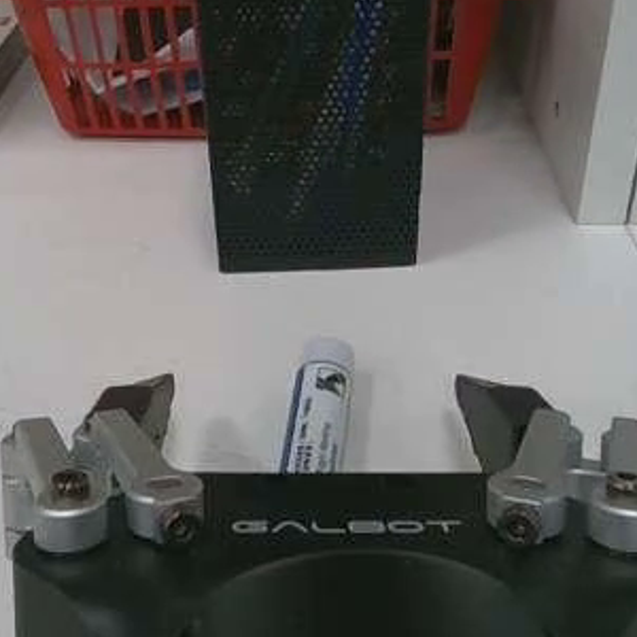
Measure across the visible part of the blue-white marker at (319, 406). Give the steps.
True size: about 1.6 cm
Edges: (291, 403), (349, 411)
Apparent size = sqrt((349 - 291)^2 + (411 - 403)^2) = 59 px
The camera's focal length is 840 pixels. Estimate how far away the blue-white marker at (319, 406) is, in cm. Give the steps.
Depth = focal length * true size / apparent size = 840 * 1.6 / 59 = 22.8 cm
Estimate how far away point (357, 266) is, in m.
0.300
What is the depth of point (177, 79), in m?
0.367
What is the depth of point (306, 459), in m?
0.207
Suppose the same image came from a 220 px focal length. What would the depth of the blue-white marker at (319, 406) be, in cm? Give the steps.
Depth = focal length * true size / apparent size = 220 * 1.6 / 59 = 6.0 cm
